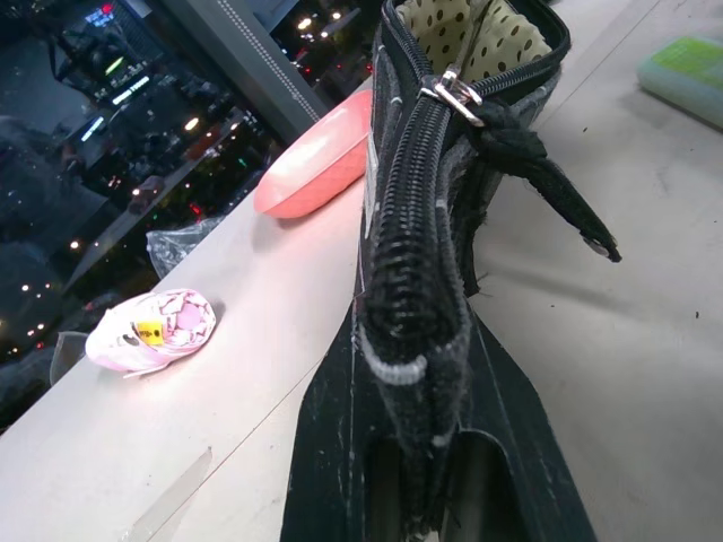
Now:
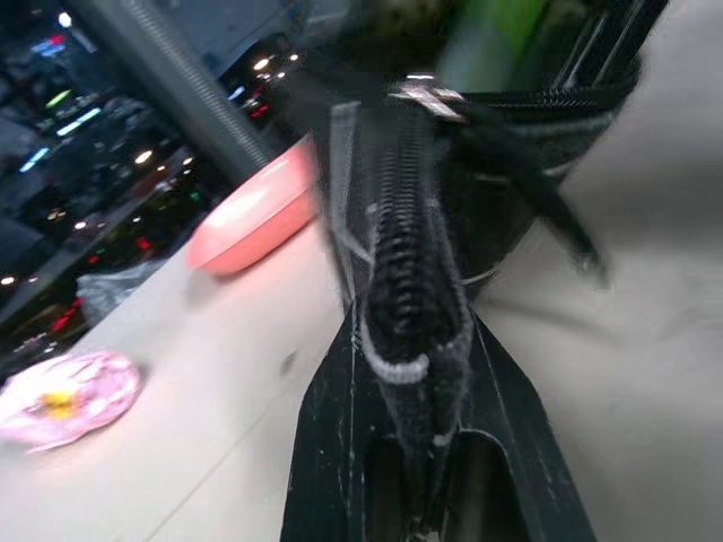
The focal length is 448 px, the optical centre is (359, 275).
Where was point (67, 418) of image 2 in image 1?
[159, 345]
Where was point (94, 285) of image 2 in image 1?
[160, 240]
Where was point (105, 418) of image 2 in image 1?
[189, 348]
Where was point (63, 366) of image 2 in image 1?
[153, 299]
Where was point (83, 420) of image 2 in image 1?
[171, 348]
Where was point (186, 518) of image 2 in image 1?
[280, 421]
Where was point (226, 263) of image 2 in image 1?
[291, 208]
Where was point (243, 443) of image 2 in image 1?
hidden
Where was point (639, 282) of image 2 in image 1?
out of view
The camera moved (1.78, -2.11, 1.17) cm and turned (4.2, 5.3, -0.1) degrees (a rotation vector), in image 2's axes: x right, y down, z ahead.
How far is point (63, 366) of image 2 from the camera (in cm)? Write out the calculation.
Same point in image 1: (153, 299)
Lens distortion: small
Without the rotation = (153, 299) rotated by (-4.2, -5.3, 0.1) degrees = (99, 334)
Disparity in x = 99 - 63 = 36 px
Pixels from centre = 99 - 359 = -260 px
Depth = (focal length * move right - pixels from centre * move ahead) / disparity = (448 * 1.78 - (-260) * 1.17) / 36 = (797.44 - (-304.2)) / 36 = 1101.64 / 36 = 30.6 cm
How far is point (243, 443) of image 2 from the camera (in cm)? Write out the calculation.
Same point in image 1: hidden, so can't triangulate
Depth by eye: about 21.2 cm
